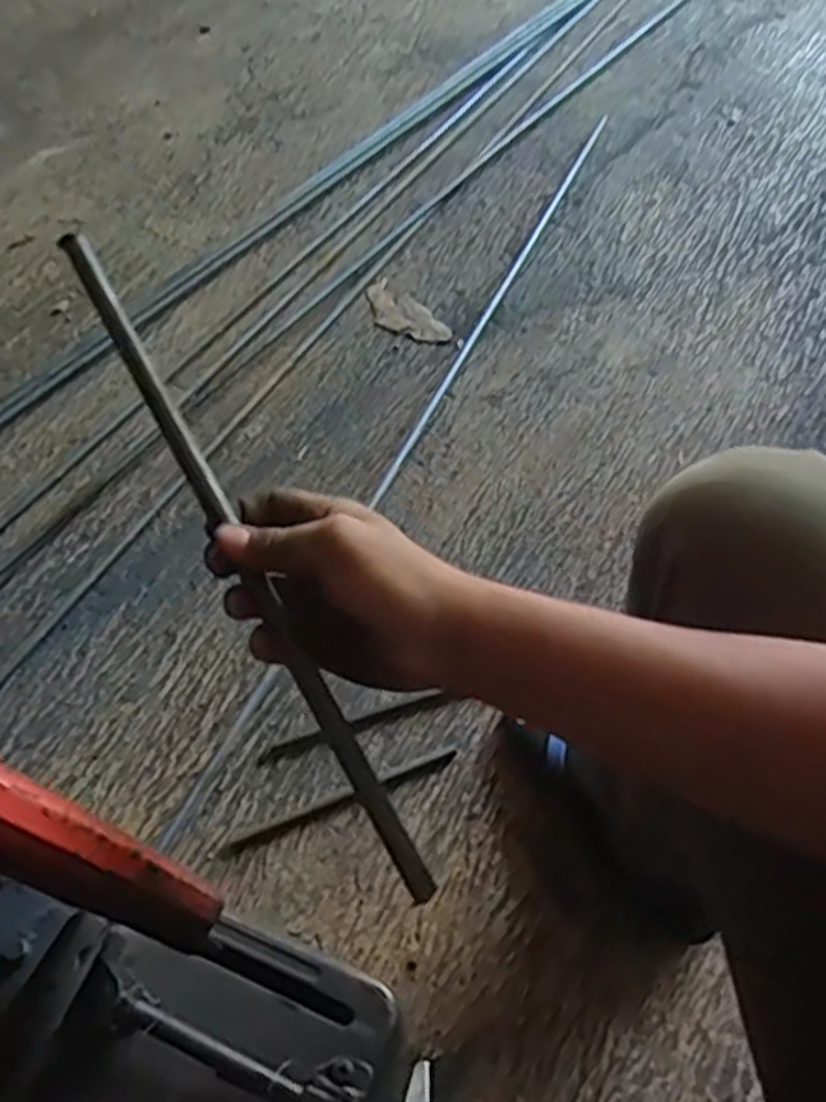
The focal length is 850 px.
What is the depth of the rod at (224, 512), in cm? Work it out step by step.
Edges: (68, 234), (426, 899)
Actual span ≈ 34.7 cm
Apparent span = √((426 - 68)² + (899 - 234)²) = 755 px
Depth = focal length × actual span / apparent span = 850 × 34.7 / 755 = 39.1 cm
